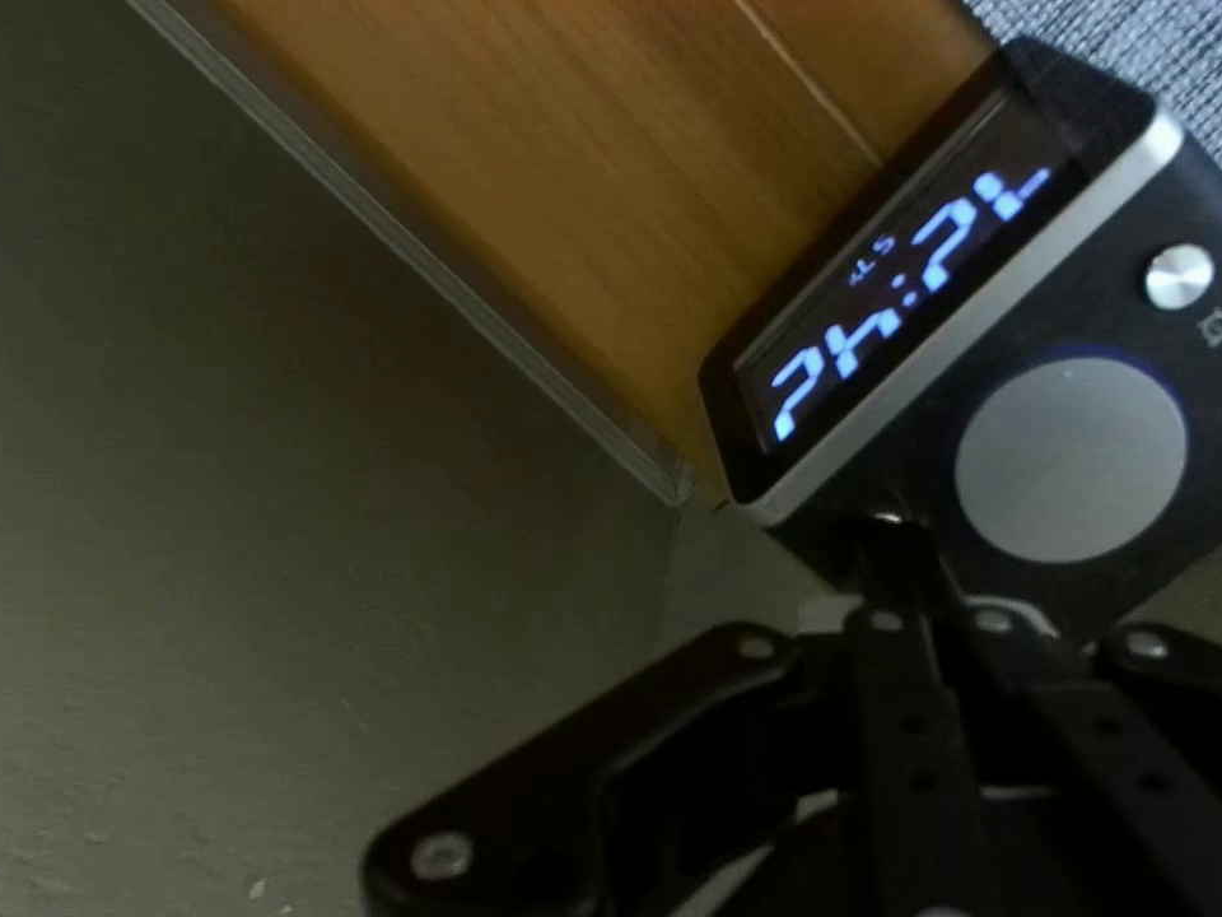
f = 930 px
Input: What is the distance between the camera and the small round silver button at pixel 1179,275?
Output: 15.0 centimeters
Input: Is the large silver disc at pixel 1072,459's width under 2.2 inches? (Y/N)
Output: Y
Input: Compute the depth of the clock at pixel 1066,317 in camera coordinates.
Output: 15.5 centimeters
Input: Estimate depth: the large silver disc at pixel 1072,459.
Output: 16.2 centimeters
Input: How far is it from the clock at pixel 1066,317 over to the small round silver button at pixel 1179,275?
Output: 1.8 centimeters
